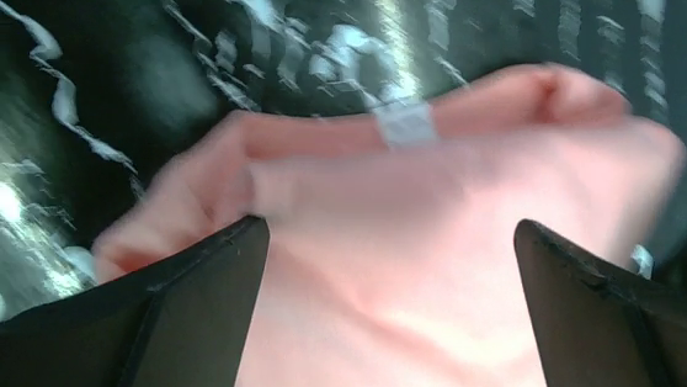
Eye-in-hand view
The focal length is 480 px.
- How far off are the gripper fingertips from the white label at pixel [406, 125] in m? Return JSON.
- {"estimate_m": 0.067}
- How far off are the gripper fingertips from the cloth at pixel [392, 346] in m? Return JSON.
- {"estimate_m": 0.057}
